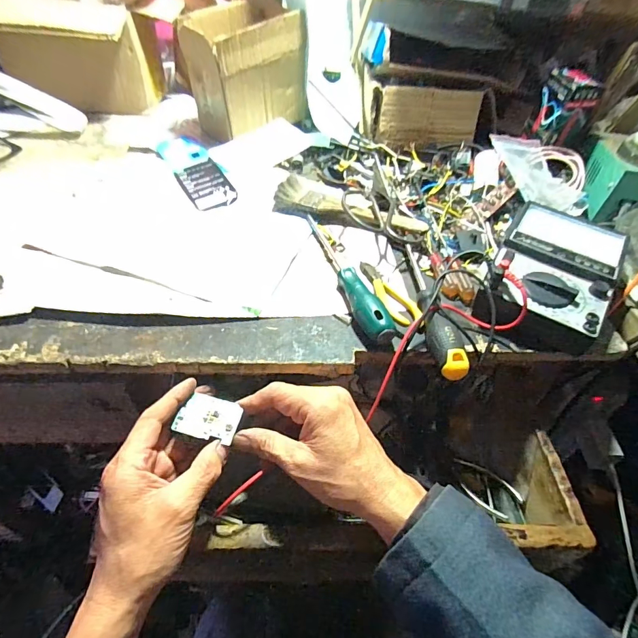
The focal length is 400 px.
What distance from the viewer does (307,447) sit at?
311mm

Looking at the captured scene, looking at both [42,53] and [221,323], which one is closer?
[221,323]

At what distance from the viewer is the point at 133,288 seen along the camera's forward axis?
400mm

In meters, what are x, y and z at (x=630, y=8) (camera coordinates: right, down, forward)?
(0.403, -0.401, 0.521)

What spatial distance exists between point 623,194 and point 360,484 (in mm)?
484

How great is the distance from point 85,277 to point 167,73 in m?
0.543

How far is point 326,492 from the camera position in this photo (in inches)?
11.78

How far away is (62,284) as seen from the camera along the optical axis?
1.310 feet

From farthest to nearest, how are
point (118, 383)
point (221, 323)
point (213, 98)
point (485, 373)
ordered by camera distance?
point (213, 98)
point (485, 373)
point (118, 383)
point (221, 323)

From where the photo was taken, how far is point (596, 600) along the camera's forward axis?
1.845ft

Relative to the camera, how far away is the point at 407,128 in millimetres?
574

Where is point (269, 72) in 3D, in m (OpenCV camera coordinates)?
(-0.068, -0.341, 0.558)

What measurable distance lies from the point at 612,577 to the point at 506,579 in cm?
42.0

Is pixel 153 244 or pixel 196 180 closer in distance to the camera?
pixel 153 244

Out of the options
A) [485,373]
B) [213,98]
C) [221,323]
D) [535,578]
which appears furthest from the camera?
[213,98]

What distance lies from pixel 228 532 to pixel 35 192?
1.558 feet

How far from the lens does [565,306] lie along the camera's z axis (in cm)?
37.0

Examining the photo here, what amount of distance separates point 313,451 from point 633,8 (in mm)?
682

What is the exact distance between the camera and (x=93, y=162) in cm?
56.5

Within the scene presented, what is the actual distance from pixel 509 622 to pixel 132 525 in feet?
0.836

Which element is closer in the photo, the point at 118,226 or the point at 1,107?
the point at 118,226

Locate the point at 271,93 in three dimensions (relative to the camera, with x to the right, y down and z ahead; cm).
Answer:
(-6.9, -32.6, 58.3)

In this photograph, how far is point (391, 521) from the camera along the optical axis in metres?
0.291
